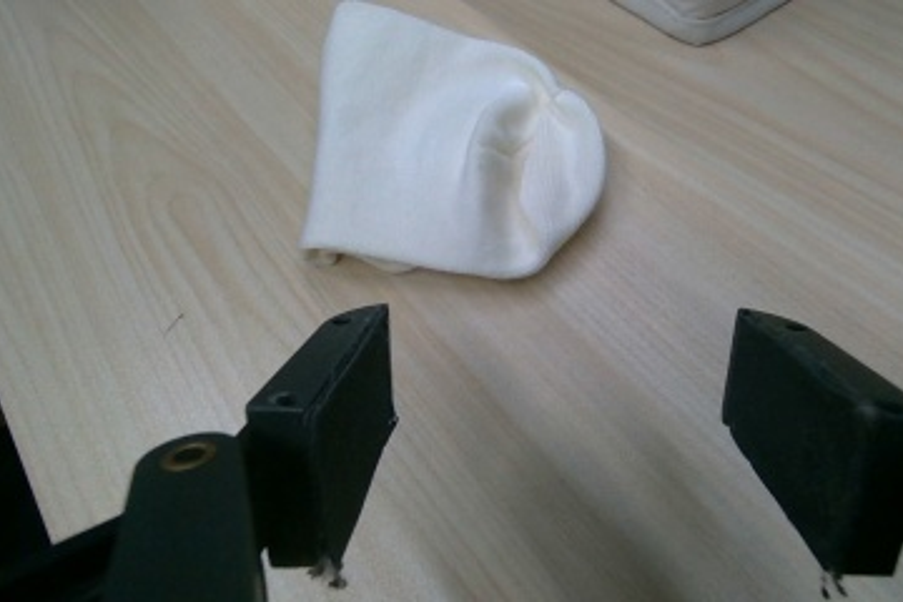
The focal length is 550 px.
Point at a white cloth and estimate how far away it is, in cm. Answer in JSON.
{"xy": [460, 159], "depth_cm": 15.5}
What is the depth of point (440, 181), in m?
0.15
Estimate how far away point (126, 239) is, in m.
0.18
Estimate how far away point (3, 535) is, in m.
0.14
